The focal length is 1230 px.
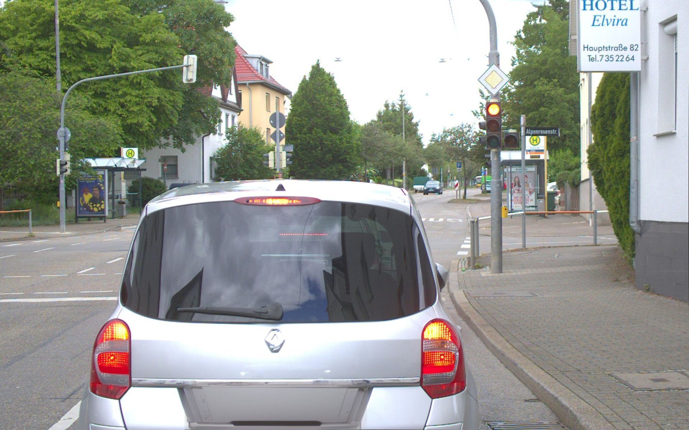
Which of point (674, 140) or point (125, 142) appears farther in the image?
point (125, 142)

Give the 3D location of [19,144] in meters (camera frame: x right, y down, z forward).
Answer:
(-12.73, -2.60, 48.54)

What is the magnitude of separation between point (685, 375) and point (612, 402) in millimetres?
1252

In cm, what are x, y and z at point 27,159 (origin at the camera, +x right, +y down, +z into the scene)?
(-1253, -202, 4889)

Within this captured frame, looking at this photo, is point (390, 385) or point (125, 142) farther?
point (125, 142)

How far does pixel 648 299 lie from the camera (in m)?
15.6

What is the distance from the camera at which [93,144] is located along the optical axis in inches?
1964

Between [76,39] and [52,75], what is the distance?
302cm

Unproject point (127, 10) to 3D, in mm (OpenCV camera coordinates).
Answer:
(-11088, -10252, 63384)

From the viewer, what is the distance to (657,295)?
16.1m

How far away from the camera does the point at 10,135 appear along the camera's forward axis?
49.0m

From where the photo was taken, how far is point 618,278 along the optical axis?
19016mm

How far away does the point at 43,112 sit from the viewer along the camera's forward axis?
49.3 metres

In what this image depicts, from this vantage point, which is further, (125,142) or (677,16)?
(125,142)

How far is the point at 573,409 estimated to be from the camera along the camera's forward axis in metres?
8.13

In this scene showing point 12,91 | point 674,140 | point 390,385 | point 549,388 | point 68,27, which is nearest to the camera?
point 390,385

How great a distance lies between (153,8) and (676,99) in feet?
176

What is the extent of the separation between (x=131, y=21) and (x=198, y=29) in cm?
1049

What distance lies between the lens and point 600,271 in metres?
20.9

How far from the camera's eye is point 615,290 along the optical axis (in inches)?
676

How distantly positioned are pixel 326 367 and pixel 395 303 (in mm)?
439

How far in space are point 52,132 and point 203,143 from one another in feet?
98.0

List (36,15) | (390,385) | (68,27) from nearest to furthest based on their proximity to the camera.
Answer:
(390,385)
(68,27)
(36,15)
